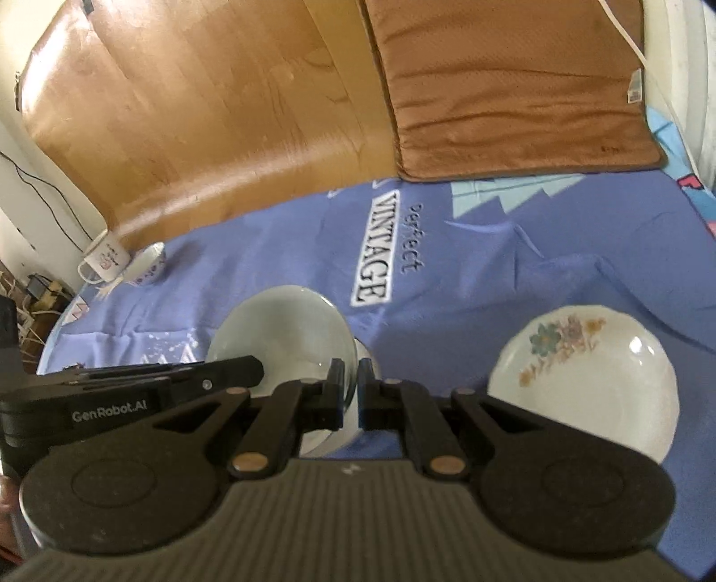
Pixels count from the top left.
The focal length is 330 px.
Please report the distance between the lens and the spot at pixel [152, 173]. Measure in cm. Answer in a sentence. From where the picture was taken, the spot at pixel [152, 173] is about 55.0 cm away.
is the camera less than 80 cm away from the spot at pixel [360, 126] Yes
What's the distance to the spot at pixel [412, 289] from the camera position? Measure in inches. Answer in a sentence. The distance from the camera to the spot at pixel [412, 289] is 10.6 in.
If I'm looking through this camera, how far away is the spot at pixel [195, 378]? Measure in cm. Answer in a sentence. The spot at pixel [195, 378] is at a depth of 14.6 cm.
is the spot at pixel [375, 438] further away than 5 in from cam Yes
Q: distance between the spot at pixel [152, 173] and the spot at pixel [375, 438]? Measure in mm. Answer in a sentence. Measured point to point, the spot at pixel [152, 173] and the spot at pixel [375, 438] are 629 mm apart.
